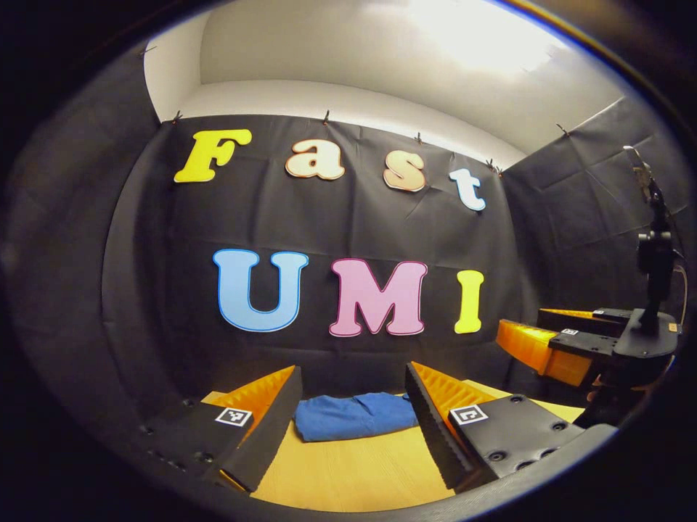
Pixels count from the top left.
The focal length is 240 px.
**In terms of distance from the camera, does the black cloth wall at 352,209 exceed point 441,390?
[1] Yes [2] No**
[1]

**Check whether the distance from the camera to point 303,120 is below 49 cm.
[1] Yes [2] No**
[2]

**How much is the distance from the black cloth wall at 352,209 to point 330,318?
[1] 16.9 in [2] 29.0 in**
[1]

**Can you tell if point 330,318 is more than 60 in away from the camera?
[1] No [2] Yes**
[1]

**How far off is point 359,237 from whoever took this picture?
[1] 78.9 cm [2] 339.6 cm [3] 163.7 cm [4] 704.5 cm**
[1]

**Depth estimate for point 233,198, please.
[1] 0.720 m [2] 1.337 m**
[1]

